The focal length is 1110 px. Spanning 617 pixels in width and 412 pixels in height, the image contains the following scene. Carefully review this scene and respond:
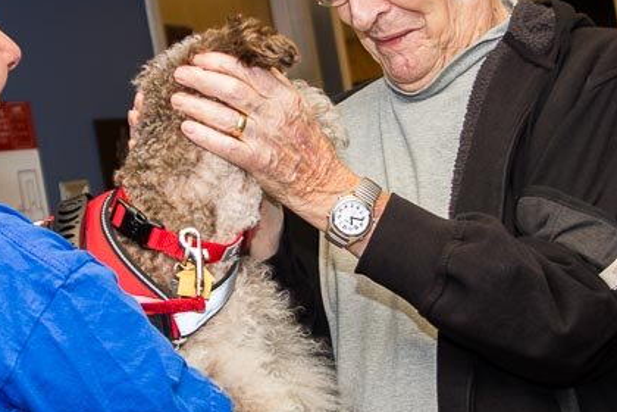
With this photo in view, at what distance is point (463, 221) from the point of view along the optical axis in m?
1.44

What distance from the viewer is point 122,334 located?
109 cm

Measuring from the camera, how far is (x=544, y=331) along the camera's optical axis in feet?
4.58

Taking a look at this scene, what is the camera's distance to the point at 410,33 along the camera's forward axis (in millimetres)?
1787

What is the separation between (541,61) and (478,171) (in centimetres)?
19

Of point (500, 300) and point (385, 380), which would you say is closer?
point (500, 300)

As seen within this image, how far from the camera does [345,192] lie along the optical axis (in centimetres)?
149

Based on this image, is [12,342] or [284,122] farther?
[284,122]

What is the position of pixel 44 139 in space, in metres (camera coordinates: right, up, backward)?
(-1.00, 0.25, -4.18)

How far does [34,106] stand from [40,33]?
0.99 ft

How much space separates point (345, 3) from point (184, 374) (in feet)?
2.97

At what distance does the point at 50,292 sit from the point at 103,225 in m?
0.54

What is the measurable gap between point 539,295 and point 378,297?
38cm

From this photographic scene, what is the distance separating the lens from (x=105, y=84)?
456 cm

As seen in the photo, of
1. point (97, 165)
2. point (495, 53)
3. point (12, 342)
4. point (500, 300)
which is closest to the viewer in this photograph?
point (12, 342)

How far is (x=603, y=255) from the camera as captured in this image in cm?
145

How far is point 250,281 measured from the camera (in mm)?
1724

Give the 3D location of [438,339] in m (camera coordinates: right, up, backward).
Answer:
(0.18, -0.19, -1.59)

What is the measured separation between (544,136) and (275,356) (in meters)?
0.52

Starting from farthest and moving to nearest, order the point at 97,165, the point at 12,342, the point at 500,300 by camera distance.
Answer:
the point at 97,165 → the point at 500,300 → the point at 12,342

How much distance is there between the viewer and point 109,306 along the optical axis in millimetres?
1098

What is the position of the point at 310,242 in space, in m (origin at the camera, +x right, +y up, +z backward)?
(0.00, -0.06, -1.98)
